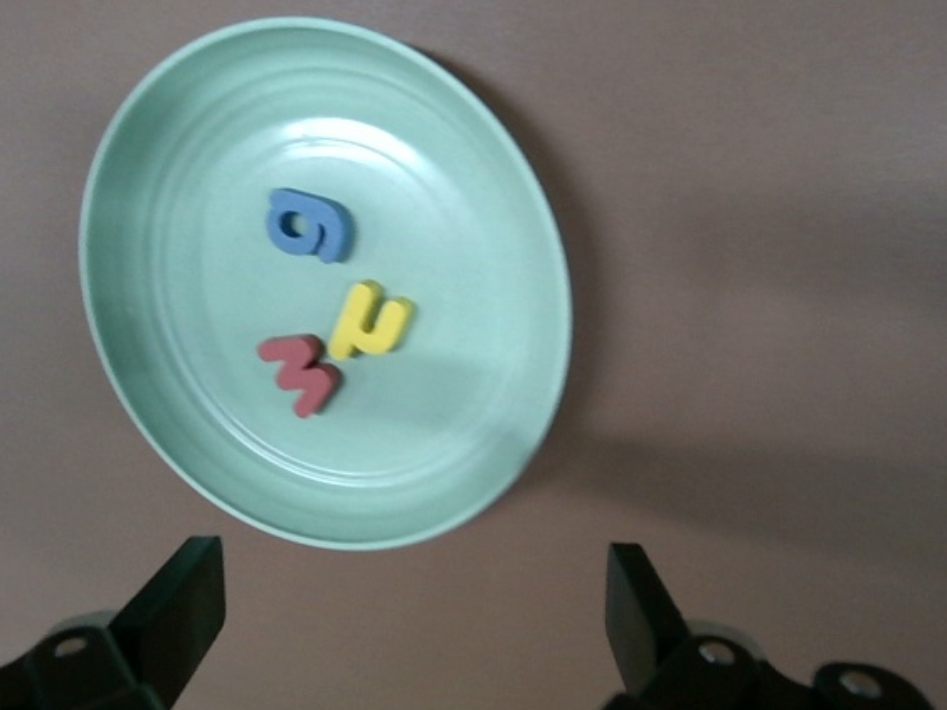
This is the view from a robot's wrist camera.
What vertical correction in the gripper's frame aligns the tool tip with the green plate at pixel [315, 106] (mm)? Up 137 mm.
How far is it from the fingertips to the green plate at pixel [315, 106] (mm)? Roughly 168 mm.
